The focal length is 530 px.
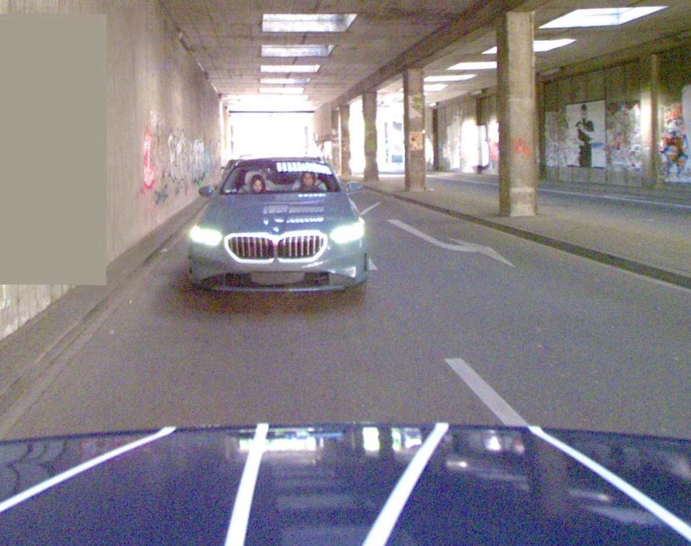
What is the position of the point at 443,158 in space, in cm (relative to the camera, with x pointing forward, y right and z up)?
(3923, 681, 836)

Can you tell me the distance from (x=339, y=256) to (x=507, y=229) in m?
5.91

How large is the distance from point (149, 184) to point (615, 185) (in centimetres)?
1821

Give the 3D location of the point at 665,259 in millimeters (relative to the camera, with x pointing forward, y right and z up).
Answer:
(7825, 4081, 267)

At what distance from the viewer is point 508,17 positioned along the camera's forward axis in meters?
10.3

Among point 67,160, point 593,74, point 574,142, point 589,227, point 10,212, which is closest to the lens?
point 10,212

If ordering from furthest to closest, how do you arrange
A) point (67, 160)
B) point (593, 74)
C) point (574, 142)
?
point (574, 142) > point (593, 74) > point (67, 160)

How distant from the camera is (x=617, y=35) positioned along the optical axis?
1612 centimetres

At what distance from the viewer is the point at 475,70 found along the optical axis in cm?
2221

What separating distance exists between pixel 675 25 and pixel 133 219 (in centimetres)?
1577

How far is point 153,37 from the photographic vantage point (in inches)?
387

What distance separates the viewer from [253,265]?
5.13 meters

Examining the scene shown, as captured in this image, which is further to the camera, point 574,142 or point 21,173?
point 574,142

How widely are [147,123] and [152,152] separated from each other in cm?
72

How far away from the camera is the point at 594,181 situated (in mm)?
22745

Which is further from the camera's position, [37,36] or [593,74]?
[593,74]

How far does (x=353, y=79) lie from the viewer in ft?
75.3

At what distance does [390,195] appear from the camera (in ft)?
59.1

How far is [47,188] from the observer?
4.94 meters

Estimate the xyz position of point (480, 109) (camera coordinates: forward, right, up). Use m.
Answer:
(32.09, 7.84, 9.86)

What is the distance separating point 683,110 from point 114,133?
1780cm

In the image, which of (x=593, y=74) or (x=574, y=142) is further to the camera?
(x=574, y=142)

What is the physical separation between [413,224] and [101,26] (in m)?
7.66
